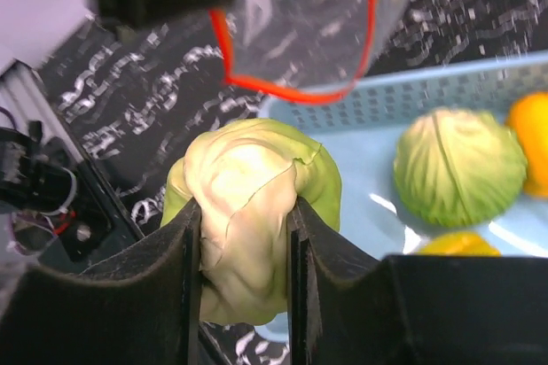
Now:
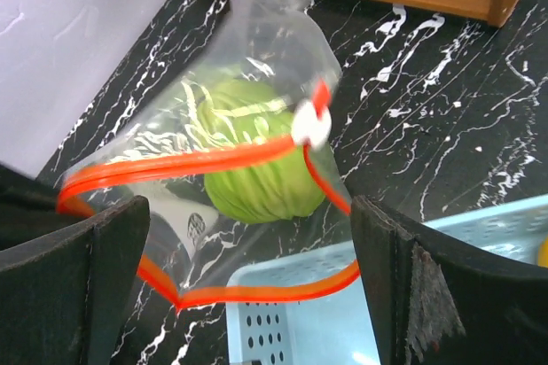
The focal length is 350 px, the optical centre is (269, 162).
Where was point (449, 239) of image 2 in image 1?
on the gripper
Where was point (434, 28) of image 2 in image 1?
out of view
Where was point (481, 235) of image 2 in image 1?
[475, 98]
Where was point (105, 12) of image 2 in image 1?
out of view
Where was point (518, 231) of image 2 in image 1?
[503, 99]
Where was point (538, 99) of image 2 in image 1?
[539, 16]
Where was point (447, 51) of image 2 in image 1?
out of view
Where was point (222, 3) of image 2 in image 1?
out of view
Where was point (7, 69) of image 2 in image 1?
out of view
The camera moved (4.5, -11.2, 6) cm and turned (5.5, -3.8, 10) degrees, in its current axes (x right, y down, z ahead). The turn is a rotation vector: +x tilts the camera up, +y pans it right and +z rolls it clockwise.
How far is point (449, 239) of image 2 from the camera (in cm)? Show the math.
Match in image 1: it moves with the camera, so can't triangulate
Estimated depth ≈ 9.5 cm
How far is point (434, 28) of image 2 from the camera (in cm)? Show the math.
Match in image 1: out of view, so can't triangulate
Estimated depth ≈ 36.3 cm
